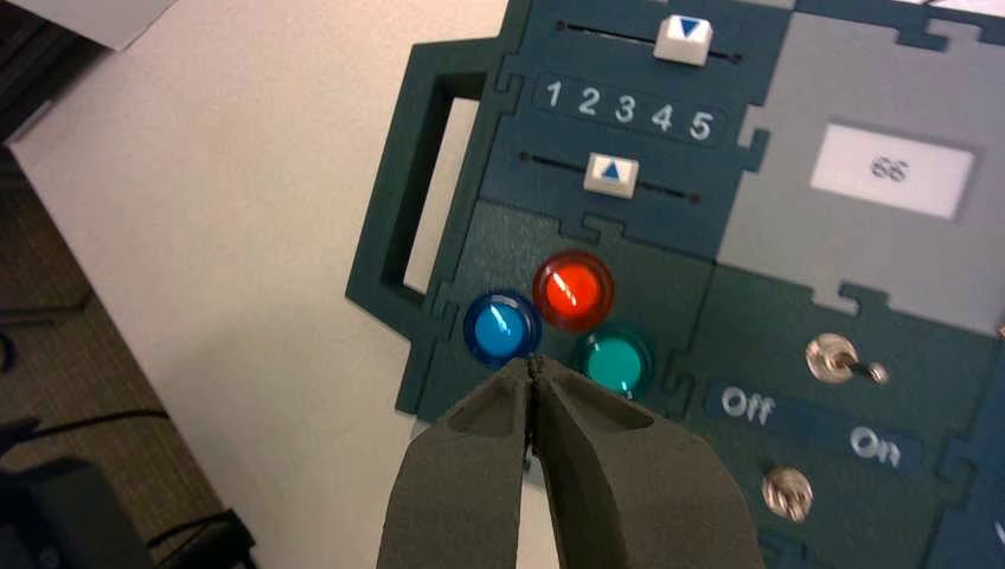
[request] Keeping the blue button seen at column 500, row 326 where it is, which way must the small white display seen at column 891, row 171 be moved to reach it, right or left?
A) left
B) right
[reply] A)
[request] For the blue button to reach the small white display, which vertical direction in the image does it need to move?
A) down
B) up
[reply] B)
[request] From what you can see, is the blue button too wide to fit between fingers opened to 5 cm?
A) Yes
B) No
[reply] B)
[request] Does the small white display stay within the width that fits between gripper fingers opened to 4 cm?
A) No
B) Yes
[reply] B)
